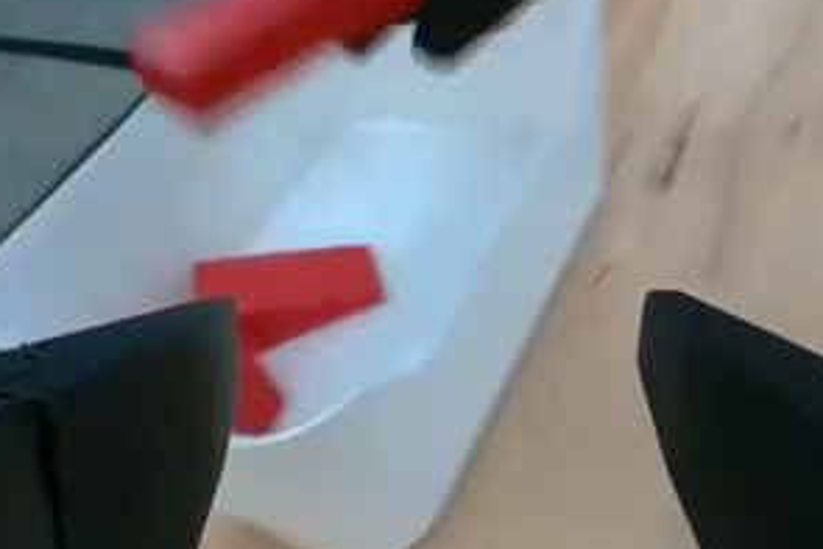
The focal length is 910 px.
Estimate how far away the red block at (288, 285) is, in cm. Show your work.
Real size ≈ 2.9 cm
Opposite edges: (284, 252), (294, 335)
Size in pixels = √((294 − 284)² + (335 − 252)²) = 84 px
Depth = focal length × real size ÷ size in pixels = 910 × 2.9 ÷ 84 = 31.4 cm
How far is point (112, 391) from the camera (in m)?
0.076
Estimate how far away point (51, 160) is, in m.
2.146
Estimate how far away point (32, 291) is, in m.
0.280
